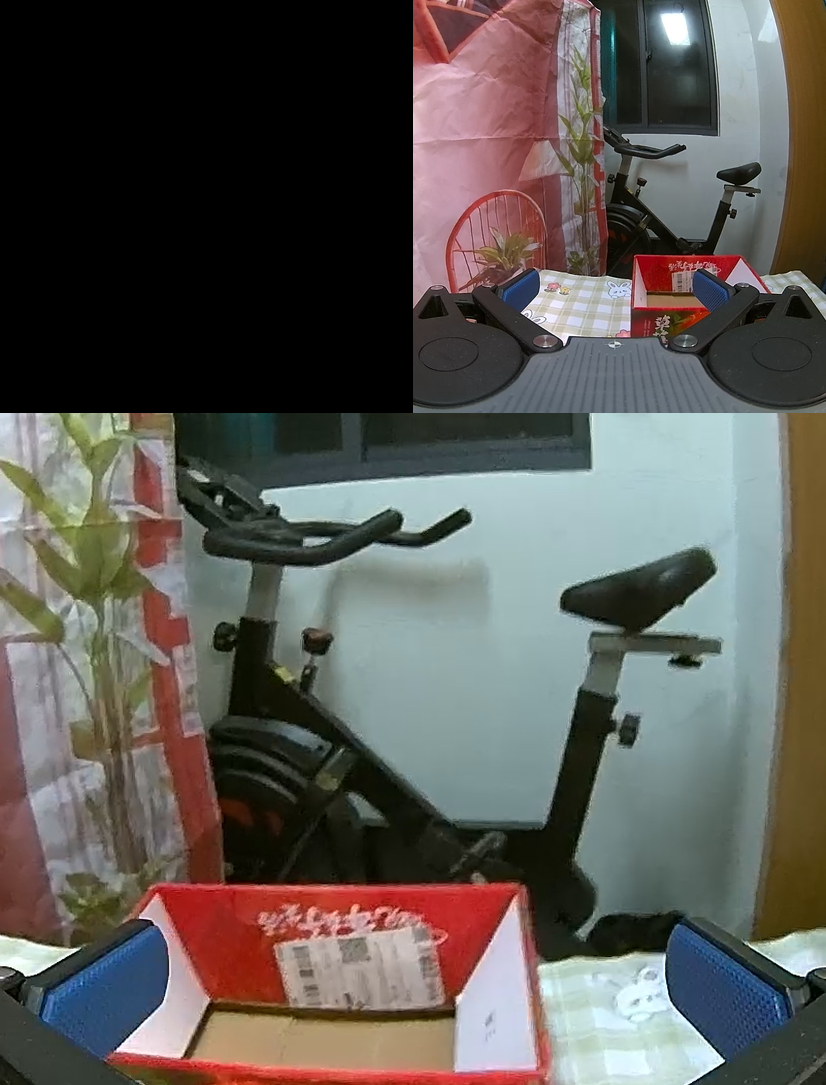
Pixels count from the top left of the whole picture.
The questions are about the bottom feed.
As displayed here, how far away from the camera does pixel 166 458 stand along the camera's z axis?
1.109 meters

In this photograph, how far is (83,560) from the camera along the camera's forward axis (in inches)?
37.94

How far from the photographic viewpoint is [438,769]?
1.569 m

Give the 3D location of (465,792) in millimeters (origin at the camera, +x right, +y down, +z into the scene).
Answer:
(106, 88, 1563)

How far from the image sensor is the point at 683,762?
4.710 ft

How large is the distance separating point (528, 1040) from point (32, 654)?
77.4cm

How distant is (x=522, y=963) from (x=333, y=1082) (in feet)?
0.543

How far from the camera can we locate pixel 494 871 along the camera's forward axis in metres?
1.081

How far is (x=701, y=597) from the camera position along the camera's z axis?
4.396 ft

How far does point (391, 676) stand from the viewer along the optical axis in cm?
155.4

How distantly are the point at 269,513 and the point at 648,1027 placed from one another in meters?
1.080

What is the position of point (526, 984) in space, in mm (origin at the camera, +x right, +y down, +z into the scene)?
(73, 150, 471)

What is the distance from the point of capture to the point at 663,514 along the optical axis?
1325 mm

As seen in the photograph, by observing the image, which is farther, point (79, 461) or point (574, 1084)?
point (79, 461)

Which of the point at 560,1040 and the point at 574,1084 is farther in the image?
the point at 560,1040

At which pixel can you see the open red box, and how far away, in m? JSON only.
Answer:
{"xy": [341, 1014], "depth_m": 0.632}

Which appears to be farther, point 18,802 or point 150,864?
point 150,864

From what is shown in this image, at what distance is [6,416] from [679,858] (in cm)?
140.3
